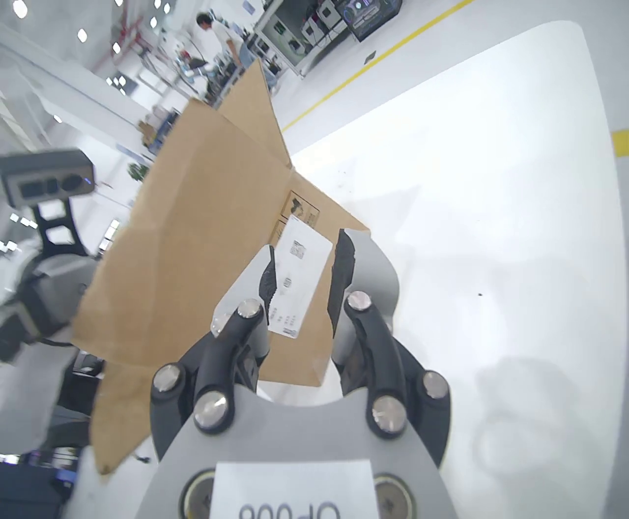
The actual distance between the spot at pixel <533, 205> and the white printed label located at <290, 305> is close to 0.262 m.
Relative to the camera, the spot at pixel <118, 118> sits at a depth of 5.070 m.
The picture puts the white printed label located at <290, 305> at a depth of 0.263 m.
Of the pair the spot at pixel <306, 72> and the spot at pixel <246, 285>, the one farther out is the spot at pixel <306, 72>.
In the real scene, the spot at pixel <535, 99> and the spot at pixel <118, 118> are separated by 7.112 m, point to point.
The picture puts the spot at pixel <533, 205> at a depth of 0.208 m.
